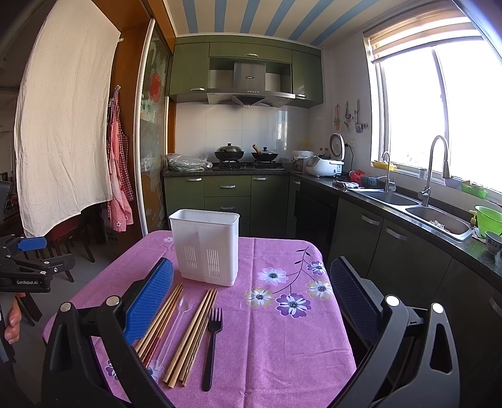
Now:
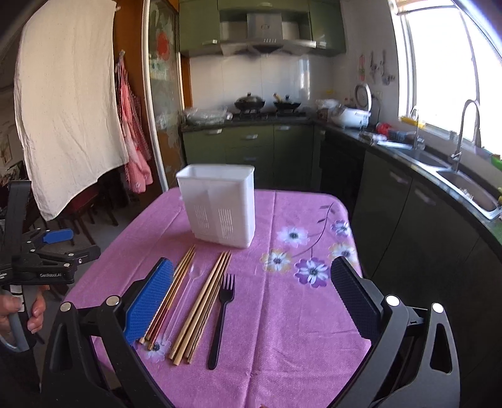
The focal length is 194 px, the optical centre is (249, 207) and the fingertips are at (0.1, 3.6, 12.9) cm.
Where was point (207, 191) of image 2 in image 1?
[197, 233]
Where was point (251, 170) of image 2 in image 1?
[236, 217]
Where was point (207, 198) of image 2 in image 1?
[197, 239]
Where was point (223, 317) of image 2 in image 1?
[213, 345]
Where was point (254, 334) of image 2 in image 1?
[244, 359]
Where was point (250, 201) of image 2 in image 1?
[235, 244]
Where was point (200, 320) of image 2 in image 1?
[192, 347]
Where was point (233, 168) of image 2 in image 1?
[220, 214]
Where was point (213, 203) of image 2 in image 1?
[202, 244]
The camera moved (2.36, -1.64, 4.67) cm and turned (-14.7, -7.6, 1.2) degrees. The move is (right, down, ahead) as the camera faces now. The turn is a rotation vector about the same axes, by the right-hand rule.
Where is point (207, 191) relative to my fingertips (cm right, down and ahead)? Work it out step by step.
Same point in image 1: (197, 233)
Lens distortion: small
Corrected for the turn = (197, 233) rotated by (14.7, 7.6, -1.2) degrees = (224, 184)
Parallax in x = 224 - 207 = 17 px
Pixels from centre = 224 - 249 = -25 px
Depth = (focal length * move right - pixels from centre * move ahead) / parallax = (194 * 2.36 - (-25) * 4.67) / 17 = (457.84 - (-116.75)) / 17 = 574.59 / 17 = 33.8 cm
Right of the camera = (x - centre x) * depth / focal length = (207 - 249) * 33.8 / 194 = -7.3 cm
Down from the camera = (y - centre y) * depth / focal length = (191 - 207) * 33.8 / 194 = -2.8 cm
From the fingertips = (right, down, depth) - fingertips = (-7.3, -2.8, 33.8) - (0.1, 3.6, 12.9) = (-7.4, -6.4, 20.9) cm
Between the fingers? no
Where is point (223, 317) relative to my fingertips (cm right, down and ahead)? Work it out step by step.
Same point in image 1: (213, 345)
Lens distortion: too large to triangulate
Depth: about 26.3 cm
Right of the camera: about -4.0 cm
Down from the camera: about 17.2 cm
From the fingertips = (right, down, depth) - fingertips = (-4.0, 17.2, 26.3) - (0.1, 3.6, 12.9) = (-4.1, 13.6, 13.4) cm
Between the fingers? no
